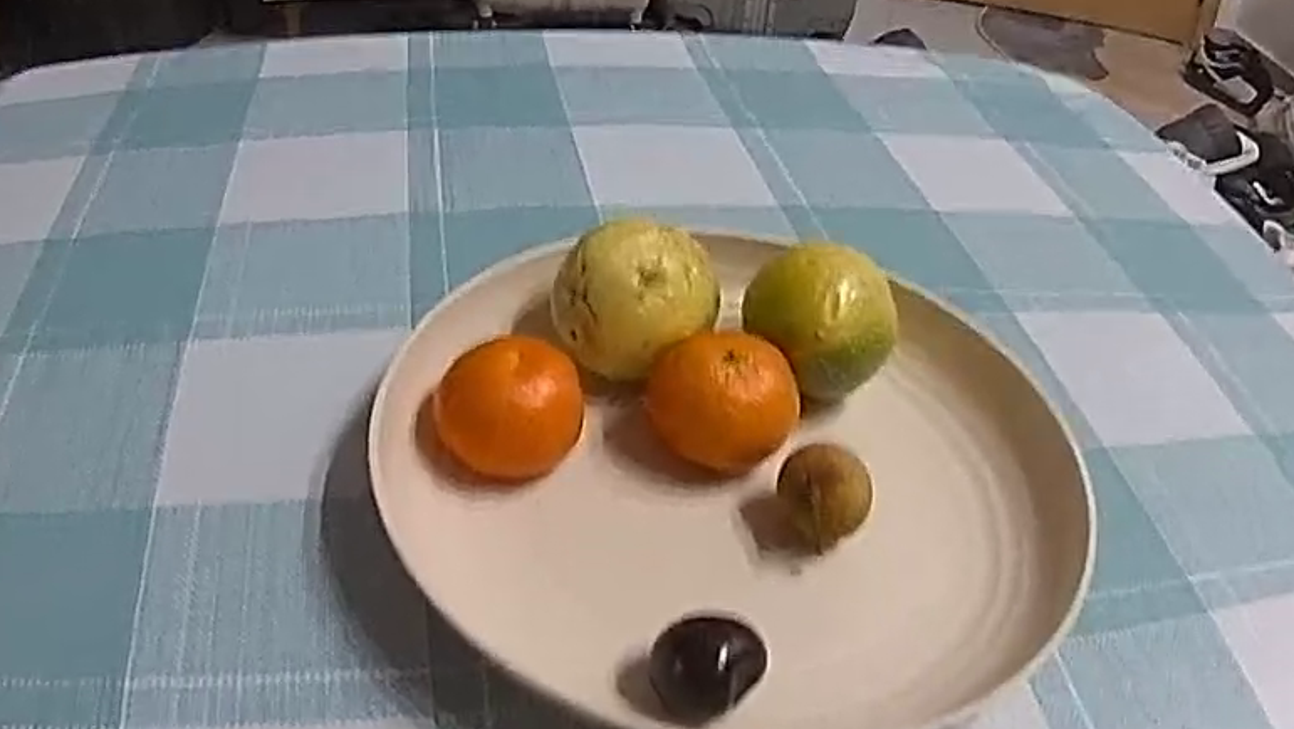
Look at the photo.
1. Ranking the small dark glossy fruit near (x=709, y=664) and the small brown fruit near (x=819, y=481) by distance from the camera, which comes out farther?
The small brown fruit
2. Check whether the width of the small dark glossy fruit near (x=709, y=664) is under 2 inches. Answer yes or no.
Yes
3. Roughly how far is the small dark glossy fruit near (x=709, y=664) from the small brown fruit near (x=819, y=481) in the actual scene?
~66 millimeters
